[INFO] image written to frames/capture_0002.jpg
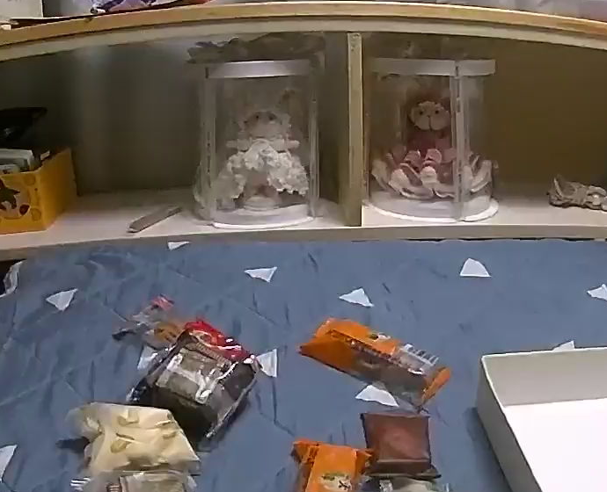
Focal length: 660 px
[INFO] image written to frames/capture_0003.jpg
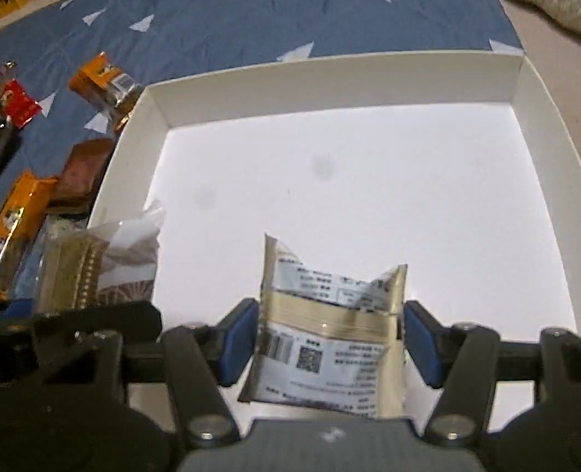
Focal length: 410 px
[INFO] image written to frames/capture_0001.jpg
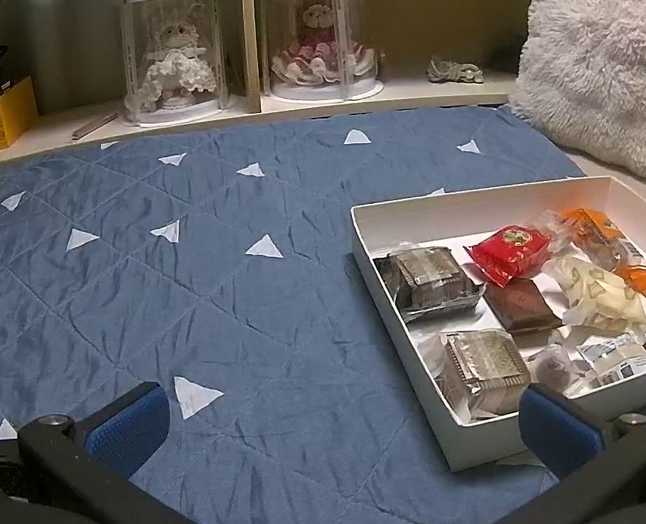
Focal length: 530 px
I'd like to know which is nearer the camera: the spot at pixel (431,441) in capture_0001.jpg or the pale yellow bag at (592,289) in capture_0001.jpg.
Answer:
the spot at pixel (431,441) in capture_0001.jpg
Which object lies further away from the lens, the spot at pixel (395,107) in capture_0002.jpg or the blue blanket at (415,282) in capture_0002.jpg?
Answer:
the spot at pixel (395,107) in capture_0002.jpg
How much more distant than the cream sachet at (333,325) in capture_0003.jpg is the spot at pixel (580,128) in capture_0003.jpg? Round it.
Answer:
16 cm
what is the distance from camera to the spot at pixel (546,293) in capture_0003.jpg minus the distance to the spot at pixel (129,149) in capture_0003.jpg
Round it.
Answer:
-8 cm
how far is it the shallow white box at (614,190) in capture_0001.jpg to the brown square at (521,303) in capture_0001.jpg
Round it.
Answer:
24 cm
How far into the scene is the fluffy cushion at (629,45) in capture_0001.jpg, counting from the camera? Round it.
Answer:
61 cm
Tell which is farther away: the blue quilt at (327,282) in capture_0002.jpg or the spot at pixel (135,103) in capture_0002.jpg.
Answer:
the spot at pixel (135,103) in capture_0002.jpg
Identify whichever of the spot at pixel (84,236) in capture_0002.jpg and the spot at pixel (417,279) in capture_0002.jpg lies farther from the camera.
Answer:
the spot at pixel (84,236) in capture_0002.jpg
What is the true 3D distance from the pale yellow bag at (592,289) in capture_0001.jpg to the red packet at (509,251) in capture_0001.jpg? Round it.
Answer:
9 cm
